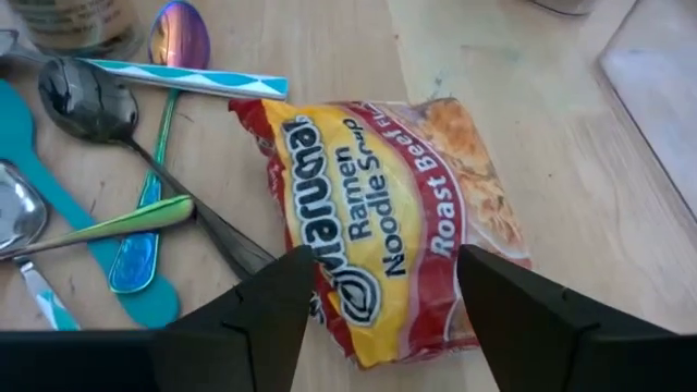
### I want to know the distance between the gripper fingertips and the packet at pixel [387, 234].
It's 1.6 cm.

